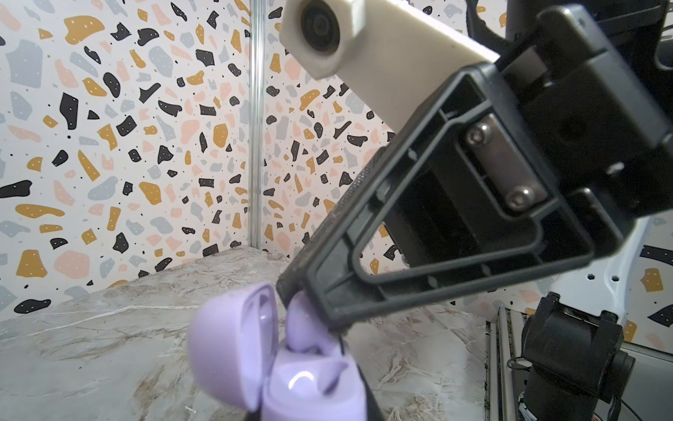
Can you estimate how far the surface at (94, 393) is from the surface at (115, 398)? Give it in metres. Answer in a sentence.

My estimate is 0.032 m.

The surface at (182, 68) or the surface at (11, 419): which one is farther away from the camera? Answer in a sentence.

The surface at (182, 68) is the more distant one.

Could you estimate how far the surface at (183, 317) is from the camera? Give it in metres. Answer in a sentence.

It's roughly 0.494 m from the lens.

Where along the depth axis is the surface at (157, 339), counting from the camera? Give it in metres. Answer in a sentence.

The camera is 0.431 m from the surface at (157, 339).

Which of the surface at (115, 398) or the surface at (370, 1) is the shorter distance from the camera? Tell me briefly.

Going with the surface at (370, 1).

